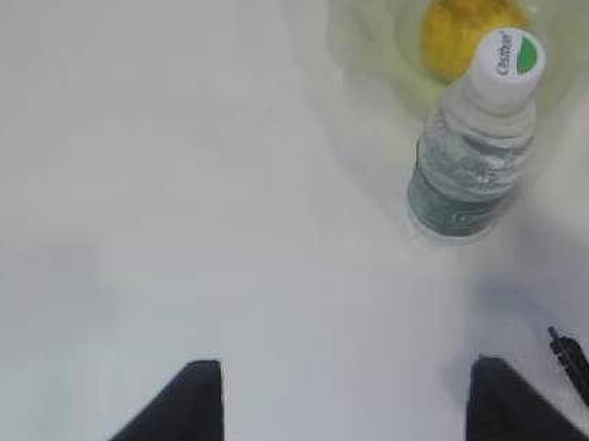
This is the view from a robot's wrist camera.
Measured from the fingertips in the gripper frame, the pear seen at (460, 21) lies 0.079 metres right, 0.033 metres up and 0.380 metres forward.
